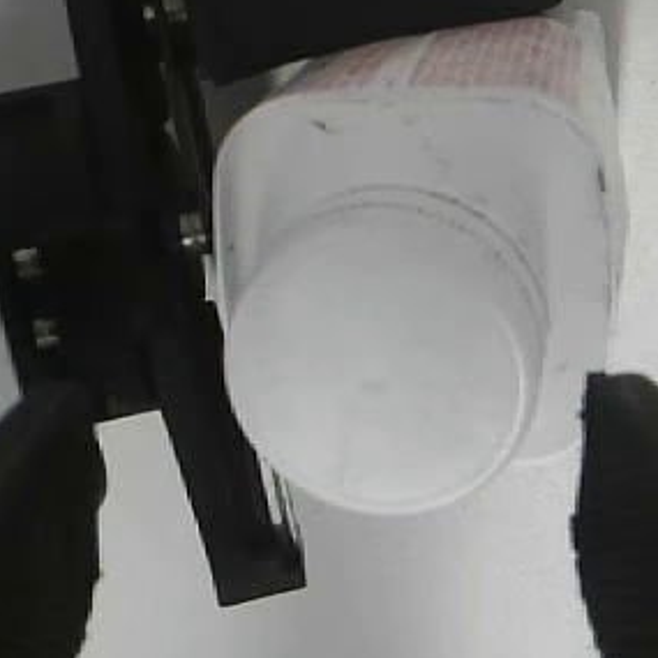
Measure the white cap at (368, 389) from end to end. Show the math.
Actual span ~ 3.9 cm
Endpoints: (316, 495), (461, 206)
Apparent span = sqrt((461 - 316)**2 + (495 - 206)**2) = 323 px
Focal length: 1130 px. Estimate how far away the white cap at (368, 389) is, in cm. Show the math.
Distance = focal length * actual span / apparent span = 1130 * 3.9 / 323 = 13.6 cm
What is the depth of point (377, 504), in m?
0.135
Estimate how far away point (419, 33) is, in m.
0.193
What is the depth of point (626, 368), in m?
0.261
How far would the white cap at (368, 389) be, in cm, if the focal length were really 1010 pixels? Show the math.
Distance = focal length * actual span / apparent span = 1010 * 3.9 / 323 = 12.2 cm
